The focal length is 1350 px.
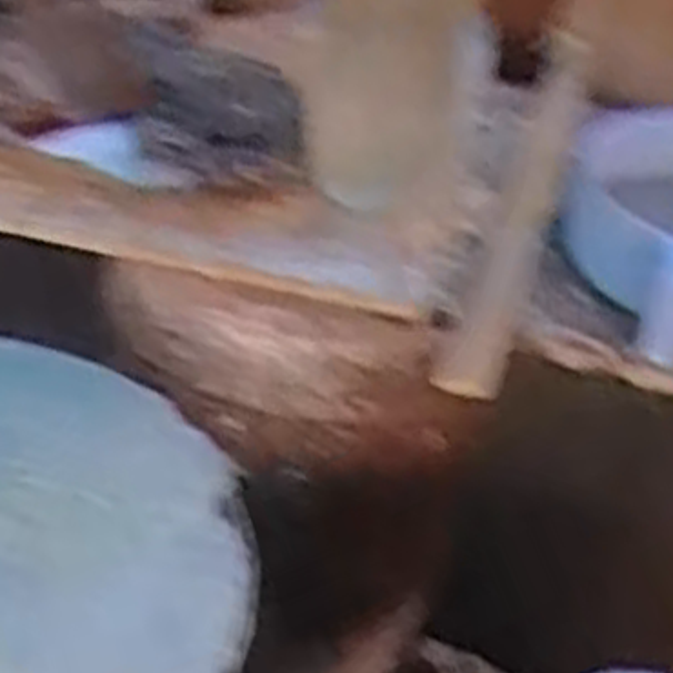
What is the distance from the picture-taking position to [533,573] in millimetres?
1212

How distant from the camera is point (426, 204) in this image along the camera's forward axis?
81.1 centimetres

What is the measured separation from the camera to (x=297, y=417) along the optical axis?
865 mm

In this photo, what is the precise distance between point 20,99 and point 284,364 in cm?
23.8

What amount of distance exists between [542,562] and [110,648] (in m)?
0.67

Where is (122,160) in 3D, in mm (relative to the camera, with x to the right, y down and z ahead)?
(-132, -108, 825)

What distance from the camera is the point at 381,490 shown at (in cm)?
107.6

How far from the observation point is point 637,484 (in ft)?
3.84

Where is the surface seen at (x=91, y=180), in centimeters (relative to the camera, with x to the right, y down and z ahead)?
(-14.7, -9.4, 80.5)

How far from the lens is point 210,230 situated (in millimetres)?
801

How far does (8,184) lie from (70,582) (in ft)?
0.91

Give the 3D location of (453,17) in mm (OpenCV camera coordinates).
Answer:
(63, -173, 739)

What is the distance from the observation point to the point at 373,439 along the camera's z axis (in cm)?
87.9

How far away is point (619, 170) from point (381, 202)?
14.4cm

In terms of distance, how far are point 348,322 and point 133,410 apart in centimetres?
13.9

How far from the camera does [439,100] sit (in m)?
0.78

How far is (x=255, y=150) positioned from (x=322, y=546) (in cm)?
37.8

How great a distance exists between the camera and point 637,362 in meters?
0.74
